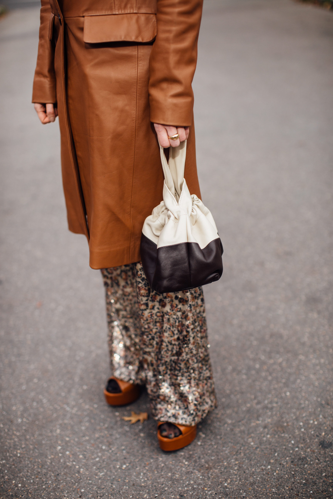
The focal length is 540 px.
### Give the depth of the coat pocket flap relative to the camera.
1.19 meters

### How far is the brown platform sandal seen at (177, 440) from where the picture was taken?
1.47 meters

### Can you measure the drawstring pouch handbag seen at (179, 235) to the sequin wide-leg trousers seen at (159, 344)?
0.37 meters

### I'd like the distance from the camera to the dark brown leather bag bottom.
1.24 meters

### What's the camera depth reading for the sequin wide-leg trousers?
1.47 meters

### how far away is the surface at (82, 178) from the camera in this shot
1.40 meters

